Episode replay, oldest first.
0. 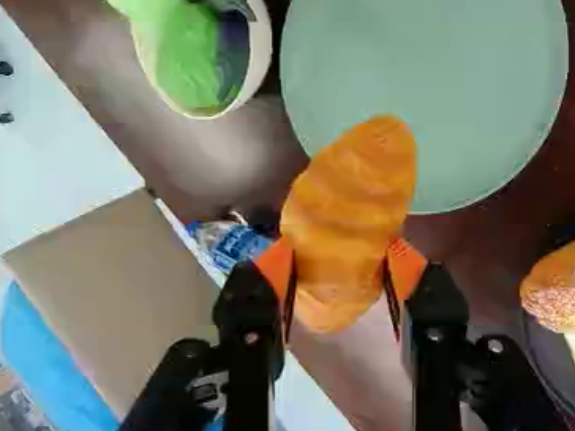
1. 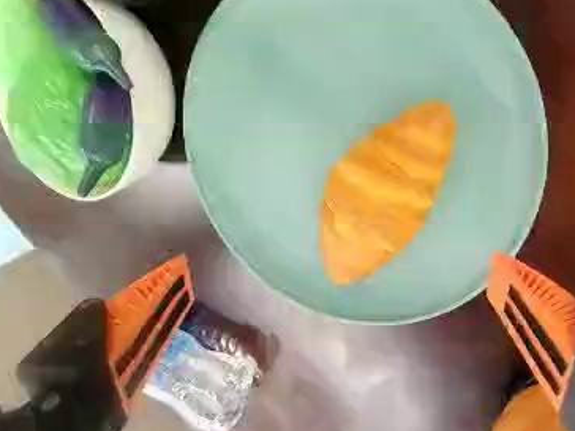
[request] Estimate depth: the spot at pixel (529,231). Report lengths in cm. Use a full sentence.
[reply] Relative to the camera, the spot at pixel (529,231) sits at a depth of 22.1 centimeters.
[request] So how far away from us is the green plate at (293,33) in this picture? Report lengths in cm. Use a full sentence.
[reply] From the viewpoint of this photo, the green plate at (293,33) is 24.7 centimeters away.
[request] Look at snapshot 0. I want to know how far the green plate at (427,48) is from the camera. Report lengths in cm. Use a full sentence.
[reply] Along the camera's viewing axis, the green plate at (427,48) is 30.5 centimeters out.
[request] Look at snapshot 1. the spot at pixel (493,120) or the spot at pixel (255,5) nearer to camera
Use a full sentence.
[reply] Out of the spot at pixel (493,120) and the spot at pixel (255,5), closest to the camera is the spot at pixel (493,120).
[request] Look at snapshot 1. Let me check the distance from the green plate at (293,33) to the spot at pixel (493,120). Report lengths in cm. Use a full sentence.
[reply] The 3D distance between the green plate at (293,33) and the spot at pixel (493,120) comes to 13.9 centimeters.
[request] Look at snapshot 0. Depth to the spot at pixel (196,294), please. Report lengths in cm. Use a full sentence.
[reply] In camera coordinates, the spot at pixel (196,294) has a depth of 85.7 centimeters.
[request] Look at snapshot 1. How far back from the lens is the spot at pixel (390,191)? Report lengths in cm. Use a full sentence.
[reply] The picture puts the spot at pixel (390,191) at a depth of 21.5 centimeters.
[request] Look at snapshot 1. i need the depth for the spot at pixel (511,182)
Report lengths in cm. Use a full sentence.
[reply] From the lens, the spot at pixel (511,182) is about 20.5 centimeters away.
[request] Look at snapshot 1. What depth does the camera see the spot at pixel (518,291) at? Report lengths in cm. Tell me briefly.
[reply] The depth of the spot at pixel (518,291) is 14.4 centimeters.
